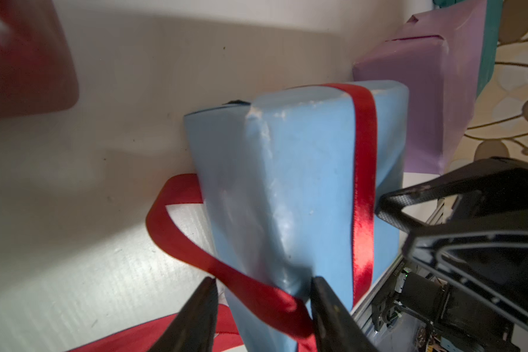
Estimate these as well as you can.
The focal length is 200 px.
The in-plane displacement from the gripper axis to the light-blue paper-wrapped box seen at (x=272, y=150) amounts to 0.3 centimetres to the right and 6.3 centimetres up.
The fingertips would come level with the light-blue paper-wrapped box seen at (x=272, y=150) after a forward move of 0.7 centimetres.
